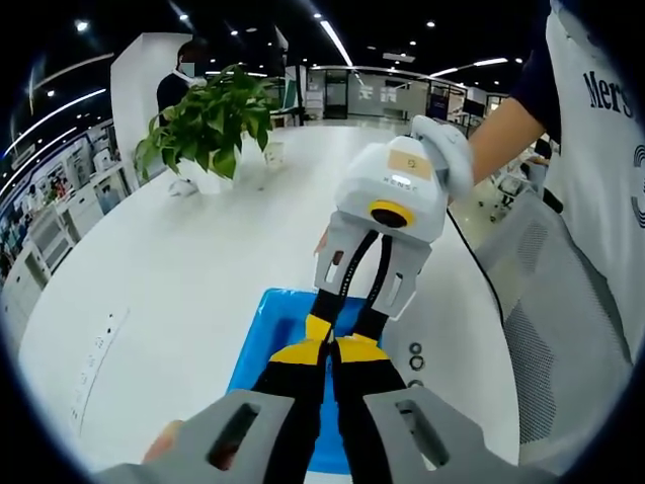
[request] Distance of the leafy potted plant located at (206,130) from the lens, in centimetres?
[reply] 37.1
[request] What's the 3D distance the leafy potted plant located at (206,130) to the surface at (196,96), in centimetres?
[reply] 13.7
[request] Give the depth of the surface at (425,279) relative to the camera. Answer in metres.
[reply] 0.289
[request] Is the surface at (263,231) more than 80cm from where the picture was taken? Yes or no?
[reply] no
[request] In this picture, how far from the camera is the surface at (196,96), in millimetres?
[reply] 376
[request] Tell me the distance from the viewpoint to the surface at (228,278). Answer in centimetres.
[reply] 29.8
